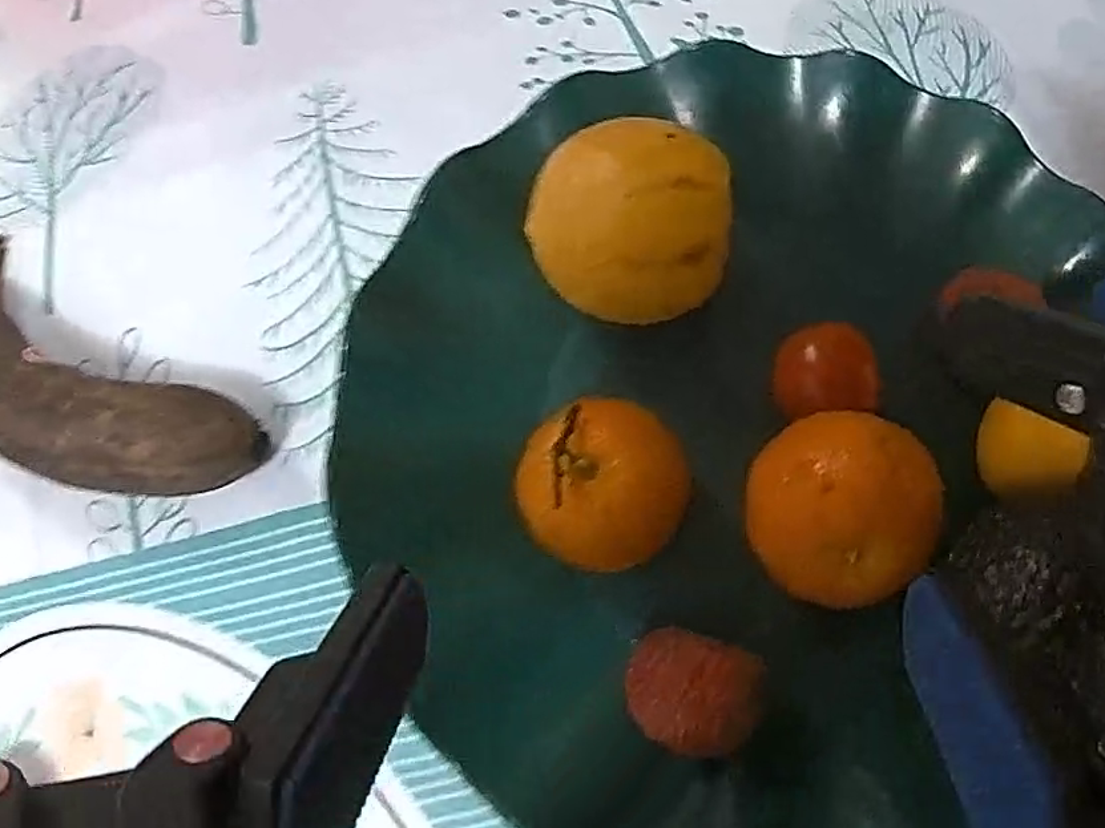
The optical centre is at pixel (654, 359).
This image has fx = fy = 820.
In the camera's frame, with x right, y down, z forward, what is the (x, y, z) position of the banana in centimetres? -14.5, 1.6, 17.3
